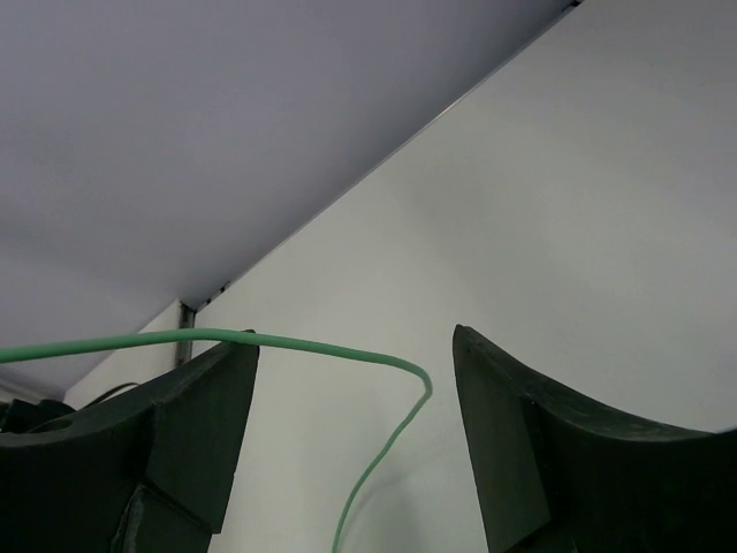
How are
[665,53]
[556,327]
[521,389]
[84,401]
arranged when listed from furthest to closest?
[84,401] > [665,53] > [556,327] > [521,389]

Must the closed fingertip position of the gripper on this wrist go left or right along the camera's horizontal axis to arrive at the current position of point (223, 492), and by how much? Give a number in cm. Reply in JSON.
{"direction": "left", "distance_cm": 3.3}

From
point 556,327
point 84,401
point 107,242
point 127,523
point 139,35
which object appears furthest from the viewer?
point 84,401

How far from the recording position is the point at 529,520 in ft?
0.265

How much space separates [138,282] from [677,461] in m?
0.724

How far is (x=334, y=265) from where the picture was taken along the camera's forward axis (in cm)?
49.5

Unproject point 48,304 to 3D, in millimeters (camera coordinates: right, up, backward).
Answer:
(-468, -36, -655)

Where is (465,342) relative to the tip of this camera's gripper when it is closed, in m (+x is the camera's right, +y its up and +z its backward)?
(0.033, 0.001, 0.014)

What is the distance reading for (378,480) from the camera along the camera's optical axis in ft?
1.002

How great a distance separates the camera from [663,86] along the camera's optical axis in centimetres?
35.8

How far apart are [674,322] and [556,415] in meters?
0.221

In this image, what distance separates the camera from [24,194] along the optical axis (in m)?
0.562

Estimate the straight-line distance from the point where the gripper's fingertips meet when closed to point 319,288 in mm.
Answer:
342

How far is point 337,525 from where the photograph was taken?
30.3 centimetres

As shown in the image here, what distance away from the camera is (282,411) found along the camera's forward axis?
1.330ft

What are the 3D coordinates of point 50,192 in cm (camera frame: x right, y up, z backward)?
(-40.4, 11.0, -56.7)

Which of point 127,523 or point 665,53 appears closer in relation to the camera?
point 127,523

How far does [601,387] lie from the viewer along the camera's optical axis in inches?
10.00

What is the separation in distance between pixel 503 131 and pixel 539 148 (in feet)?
0.193

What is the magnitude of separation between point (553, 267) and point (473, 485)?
0.515 ft

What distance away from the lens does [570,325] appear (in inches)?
11.33

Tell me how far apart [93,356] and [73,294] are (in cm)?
12.6

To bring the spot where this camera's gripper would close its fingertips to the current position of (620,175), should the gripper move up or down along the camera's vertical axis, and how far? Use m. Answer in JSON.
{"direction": "up", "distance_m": 0.096}

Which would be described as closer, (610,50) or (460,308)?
(460,308)

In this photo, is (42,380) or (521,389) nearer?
(521,389)

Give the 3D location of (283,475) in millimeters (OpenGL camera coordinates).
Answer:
(-69, -155, -360)

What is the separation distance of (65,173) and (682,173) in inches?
25.34
